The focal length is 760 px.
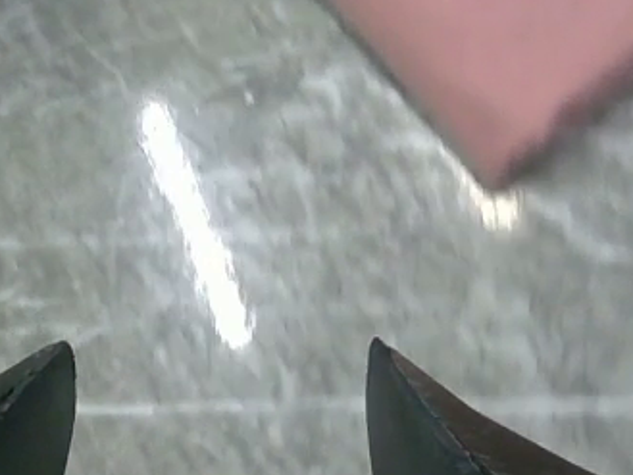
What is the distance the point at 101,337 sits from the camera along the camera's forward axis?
0.348 meters

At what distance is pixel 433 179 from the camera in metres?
0.325

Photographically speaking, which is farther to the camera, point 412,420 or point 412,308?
point 412,308

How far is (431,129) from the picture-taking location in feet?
1.076

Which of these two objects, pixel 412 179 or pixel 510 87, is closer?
pixel 510 87

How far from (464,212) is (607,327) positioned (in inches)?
2.77

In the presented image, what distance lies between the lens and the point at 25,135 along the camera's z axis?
0.376 meters

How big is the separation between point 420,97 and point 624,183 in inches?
3.38

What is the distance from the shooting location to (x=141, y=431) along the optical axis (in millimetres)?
336

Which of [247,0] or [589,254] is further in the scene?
[247,0]

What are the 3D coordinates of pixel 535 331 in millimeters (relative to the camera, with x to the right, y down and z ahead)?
(85, 37, 306)

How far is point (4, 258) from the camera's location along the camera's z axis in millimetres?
367

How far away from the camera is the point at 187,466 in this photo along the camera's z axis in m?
0.328

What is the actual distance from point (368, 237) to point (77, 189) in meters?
0.146

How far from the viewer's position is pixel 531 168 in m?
0.317

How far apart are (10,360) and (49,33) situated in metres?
0.168

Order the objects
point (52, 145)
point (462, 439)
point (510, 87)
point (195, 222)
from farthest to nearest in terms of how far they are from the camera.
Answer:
point (52, 145) → point (195, 222) → point (510, 87) → point (462, 439)

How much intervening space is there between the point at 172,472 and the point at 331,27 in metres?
0.212

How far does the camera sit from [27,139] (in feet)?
1.232

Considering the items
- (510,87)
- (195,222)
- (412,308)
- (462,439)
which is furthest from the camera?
(195,222)

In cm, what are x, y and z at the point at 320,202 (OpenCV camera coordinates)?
(0.1, -1.5, 33.4)

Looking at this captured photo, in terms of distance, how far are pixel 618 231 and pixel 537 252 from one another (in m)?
0.031

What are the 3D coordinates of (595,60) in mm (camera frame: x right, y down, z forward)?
(100, -64, 286)
